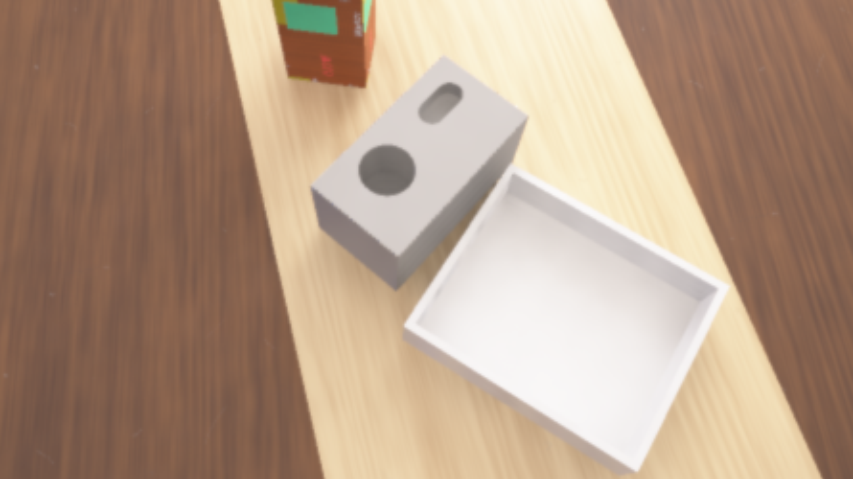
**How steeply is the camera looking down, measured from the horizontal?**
68°

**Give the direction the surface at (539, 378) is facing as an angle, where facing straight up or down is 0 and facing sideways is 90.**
0°

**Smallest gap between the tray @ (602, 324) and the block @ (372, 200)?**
5 mm

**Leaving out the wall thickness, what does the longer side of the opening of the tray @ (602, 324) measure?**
126 mm

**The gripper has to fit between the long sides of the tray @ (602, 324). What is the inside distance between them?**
105 mm

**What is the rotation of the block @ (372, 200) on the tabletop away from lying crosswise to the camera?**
50°

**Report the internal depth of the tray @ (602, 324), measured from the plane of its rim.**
25 mm

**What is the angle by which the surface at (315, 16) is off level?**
90°

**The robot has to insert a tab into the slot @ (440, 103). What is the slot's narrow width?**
15 mm

